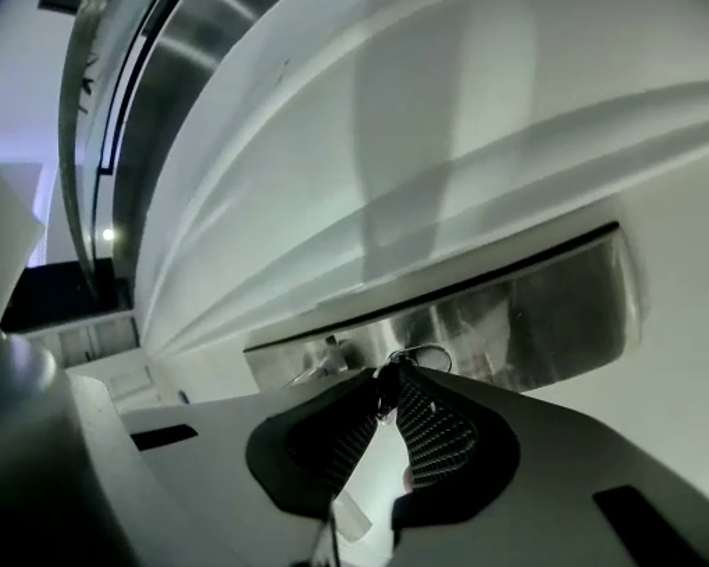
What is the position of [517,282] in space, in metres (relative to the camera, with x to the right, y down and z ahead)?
(0.075, 0.001, 0.080)

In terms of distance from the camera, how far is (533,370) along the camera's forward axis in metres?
0.08

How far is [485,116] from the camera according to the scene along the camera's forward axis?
5.4 cm

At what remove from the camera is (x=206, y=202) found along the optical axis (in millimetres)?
125

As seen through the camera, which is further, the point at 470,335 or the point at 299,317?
the point at 299,317

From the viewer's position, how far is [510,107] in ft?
0.16

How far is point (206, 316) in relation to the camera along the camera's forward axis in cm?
18.8

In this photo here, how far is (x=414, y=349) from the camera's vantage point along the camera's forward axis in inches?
4.42

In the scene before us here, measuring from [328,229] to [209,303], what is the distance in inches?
5.92

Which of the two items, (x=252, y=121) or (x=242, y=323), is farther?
(x=242, y=323)

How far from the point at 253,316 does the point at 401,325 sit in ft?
0.34

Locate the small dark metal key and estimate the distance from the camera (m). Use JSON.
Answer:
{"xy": [384, 382], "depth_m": 0.106}

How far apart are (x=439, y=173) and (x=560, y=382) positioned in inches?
5.21

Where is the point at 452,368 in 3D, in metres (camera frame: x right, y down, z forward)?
(0.053, 0.048, 0.104)

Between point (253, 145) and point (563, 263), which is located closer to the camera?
point (563, 263)

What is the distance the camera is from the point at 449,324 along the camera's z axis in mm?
100

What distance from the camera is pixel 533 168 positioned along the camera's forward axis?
5.3 centimetres

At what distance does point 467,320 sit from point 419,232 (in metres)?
0.05
